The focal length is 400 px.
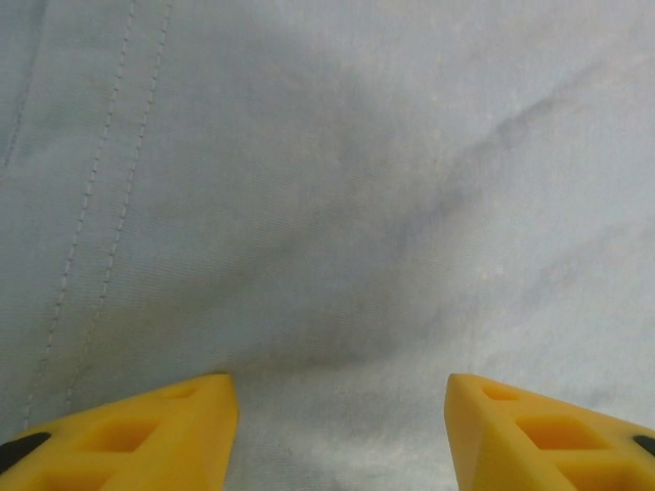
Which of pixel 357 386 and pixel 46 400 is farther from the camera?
pixel 357 386

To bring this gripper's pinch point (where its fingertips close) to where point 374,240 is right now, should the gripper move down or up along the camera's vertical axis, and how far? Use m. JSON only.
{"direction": "up", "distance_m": 0.036}

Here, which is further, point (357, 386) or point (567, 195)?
point (567, 195)

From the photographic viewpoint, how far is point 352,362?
0.11 m

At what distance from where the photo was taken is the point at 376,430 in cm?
11.0

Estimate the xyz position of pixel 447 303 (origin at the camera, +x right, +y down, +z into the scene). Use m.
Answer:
(0.034, 0.017, 0.118)

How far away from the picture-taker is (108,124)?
0.08 meters

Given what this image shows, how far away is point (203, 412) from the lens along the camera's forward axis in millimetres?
75

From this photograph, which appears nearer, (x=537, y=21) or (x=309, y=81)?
(x=309, y=81)

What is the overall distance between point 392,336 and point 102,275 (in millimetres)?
73

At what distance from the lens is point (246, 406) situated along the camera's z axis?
9.6cm

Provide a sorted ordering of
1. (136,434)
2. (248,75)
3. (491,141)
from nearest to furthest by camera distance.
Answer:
(136,434), (248,75), (491,141)

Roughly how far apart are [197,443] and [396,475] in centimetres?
6.5

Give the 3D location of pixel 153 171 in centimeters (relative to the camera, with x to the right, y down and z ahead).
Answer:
(-3.9, -1.6, 8.7)

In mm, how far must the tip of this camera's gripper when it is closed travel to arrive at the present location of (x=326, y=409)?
14

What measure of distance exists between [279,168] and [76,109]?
0.144 feet

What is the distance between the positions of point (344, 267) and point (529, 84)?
87 mm

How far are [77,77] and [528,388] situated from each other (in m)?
0.15

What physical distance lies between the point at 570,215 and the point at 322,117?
94 millimetres

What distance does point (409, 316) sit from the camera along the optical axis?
11.3 centimetres

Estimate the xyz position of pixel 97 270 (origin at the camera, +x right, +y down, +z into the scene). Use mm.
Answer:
(-49, 5, 83)

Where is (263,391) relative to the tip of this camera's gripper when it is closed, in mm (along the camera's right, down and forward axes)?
(-18, 0, 5)

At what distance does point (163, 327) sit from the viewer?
0.09 meters

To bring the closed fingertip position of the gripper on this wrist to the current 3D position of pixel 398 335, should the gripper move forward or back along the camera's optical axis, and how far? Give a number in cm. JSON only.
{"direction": "forward", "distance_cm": 1.9}

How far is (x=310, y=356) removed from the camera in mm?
102

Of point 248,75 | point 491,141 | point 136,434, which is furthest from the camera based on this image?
point 491,141

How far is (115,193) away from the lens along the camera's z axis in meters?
0.08
